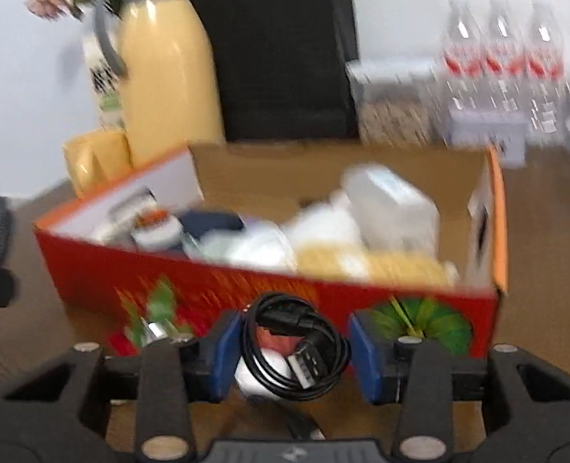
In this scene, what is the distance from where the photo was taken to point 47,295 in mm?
351

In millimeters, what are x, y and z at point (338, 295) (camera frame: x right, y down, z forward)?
(25, 30, 207)

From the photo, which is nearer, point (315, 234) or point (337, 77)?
point (315, 234)

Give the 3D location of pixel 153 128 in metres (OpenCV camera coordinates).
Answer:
(-0.173, -0.133, 0.546)

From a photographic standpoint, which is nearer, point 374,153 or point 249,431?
point 249,431

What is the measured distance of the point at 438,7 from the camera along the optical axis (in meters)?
0.570

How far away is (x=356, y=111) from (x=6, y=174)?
3.596ft

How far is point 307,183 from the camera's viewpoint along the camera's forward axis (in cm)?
44.6

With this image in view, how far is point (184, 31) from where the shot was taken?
1.691 ft

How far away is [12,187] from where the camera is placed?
3.781 ft

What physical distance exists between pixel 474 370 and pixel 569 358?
0.615 ft

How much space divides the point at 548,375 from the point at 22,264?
47.7cm

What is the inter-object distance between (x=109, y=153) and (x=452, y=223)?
0.446 metres

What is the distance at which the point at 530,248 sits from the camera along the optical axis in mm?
332

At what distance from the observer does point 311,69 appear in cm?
57.7

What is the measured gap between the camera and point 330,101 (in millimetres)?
586

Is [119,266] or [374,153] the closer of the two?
[119,266]
